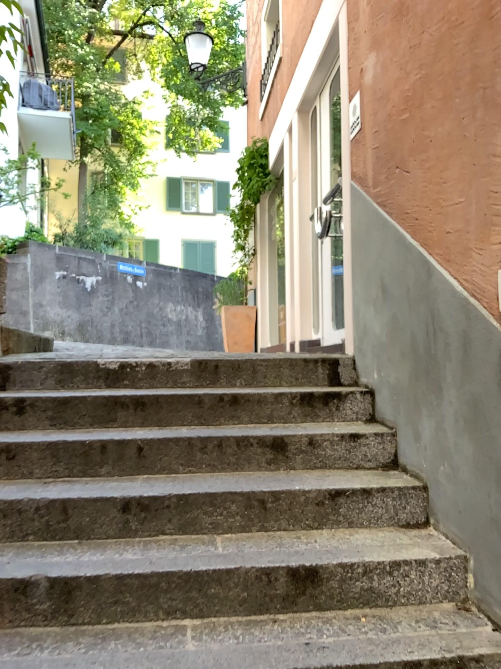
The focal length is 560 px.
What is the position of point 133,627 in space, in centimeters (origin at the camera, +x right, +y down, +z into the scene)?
(-36, 88, 169)

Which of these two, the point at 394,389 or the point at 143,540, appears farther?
the point at 394,389

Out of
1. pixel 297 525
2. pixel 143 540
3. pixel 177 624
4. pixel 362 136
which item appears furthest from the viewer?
pixel 362 136

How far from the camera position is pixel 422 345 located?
87.0 inches

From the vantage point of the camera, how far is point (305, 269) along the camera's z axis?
4594 millimetres

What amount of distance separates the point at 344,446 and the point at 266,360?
0.77 meters

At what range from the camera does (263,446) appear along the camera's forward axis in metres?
2.47

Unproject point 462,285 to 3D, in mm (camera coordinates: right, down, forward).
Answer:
(714, -162, 1905)

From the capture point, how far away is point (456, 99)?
1949mm

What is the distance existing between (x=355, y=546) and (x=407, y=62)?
1.95 metres

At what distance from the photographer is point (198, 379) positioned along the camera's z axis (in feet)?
9.62

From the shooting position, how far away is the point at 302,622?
1.71m

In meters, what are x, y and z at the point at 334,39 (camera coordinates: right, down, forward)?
(0.50, -1.79, 3.43)

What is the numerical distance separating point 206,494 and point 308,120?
3.19m

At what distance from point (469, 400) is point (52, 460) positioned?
1.67m

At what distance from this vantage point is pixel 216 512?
2.12m

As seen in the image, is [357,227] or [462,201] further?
[357,227]

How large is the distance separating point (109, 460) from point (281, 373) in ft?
3.41

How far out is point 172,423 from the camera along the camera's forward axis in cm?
258

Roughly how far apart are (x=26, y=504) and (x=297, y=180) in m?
3.46

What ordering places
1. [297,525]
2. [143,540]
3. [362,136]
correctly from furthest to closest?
[362,136] > [297,525] > [143,540]

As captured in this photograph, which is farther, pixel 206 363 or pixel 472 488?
pixel 206 363

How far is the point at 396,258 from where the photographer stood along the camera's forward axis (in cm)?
248
